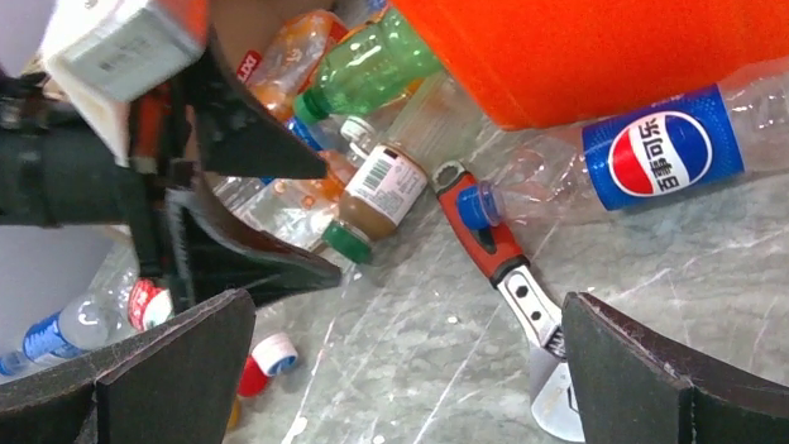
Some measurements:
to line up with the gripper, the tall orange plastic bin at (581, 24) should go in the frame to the left.
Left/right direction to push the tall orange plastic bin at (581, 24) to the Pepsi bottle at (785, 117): right.
